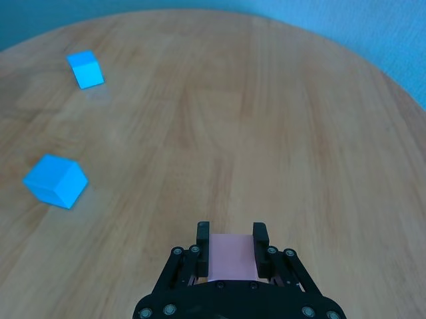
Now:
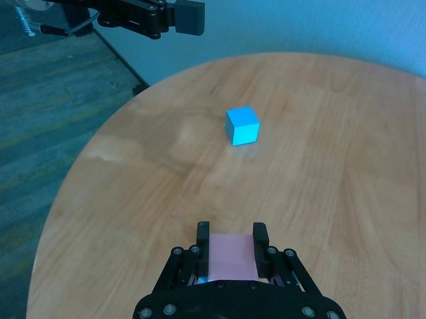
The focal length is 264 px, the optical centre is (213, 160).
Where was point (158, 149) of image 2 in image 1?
[3, 104]
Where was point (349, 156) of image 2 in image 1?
[188, 79]
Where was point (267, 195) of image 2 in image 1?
[111, 120]
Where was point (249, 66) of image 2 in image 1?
[104, 25]
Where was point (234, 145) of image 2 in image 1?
[82, 88]
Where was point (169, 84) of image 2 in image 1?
[18, 50]
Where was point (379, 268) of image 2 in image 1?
[204, 151]
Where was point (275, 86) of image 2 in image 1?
[127, 38]
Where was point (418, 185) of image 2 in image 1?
[244, 90]
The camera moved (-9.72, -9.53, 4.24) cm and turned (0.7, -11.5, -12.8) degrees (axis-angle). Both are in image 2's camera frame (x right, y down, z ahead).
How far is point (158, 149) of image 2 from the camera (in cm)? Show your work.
Match in image 1: (3, 104)
Lens distortion: small
With the camera's turn undone = (3, 104) rotated by (-0.7, 11.5, 12.8) degrees = (93, 79)
Shift in y = 79 - 149 = -70 px
Pixels from centre = 79 - 160 = -81 px
Depth = (focal length · move down - pixels from centre · move ahead) / shift = (264 · (-9.53) - (-81) · 4.24) / (-70) = (-2515.92 - (-343.44)) / (-70) = -2172.48 / (-70) = 31.0 cm
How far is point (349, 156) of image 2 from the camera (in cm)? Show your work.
Match in image 1: (188, 79)
Lens distortion: small
With the camera's turn undone = (188, 79) rotated by (-0.7, 11.5, 12.8) degrees = (259, 84)
Shift in x = 259 - 349 = -90 px
Pixels from centre = 259 - 213 = 46 px
Depth = (focal length · move right - pixels from centre · move ahead) / shift = (264 · (-9.72) - 46 · 4.24) / (-90) = (-2566.08 - 195.04) / (-90) = -2761.12 / (-90) = 30.7 cm
